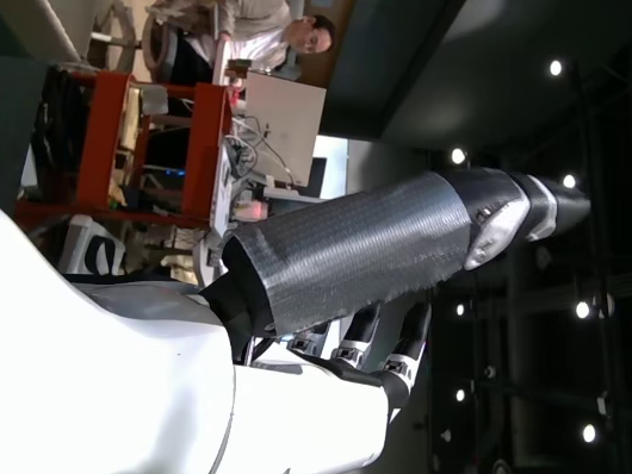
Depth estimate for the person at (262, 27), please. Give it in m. It's roughly 2.162 m from the lens.
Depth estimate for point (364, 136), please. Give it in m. It's roughly 5.811 m from the lens.
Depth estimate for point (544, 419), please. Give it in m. It's roughly 4.262 m from the lens.
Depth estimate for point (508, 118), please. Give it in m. It's roughly 4.845 m from the lens.
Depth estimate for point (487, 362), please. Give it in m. It's roughly 4.905 m from the lens.
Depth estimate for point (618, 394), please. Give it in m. It's roughly 3.428 m from the lens.
